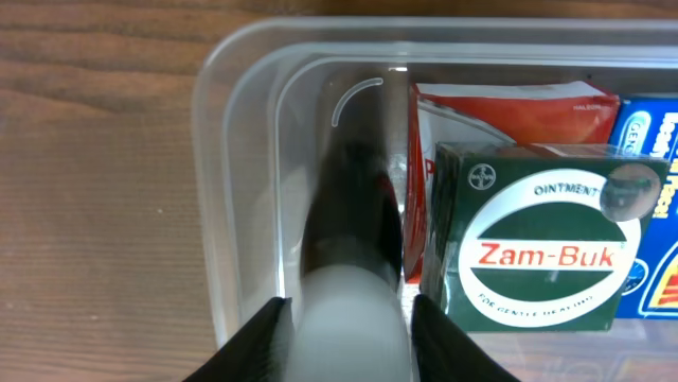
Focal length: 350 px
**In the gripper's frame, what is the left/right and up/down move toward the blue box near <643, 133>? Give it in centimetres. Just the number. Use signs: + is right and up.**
11.0, 3.7

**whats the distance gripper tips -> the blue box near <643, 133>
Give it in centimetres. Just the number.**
12.7

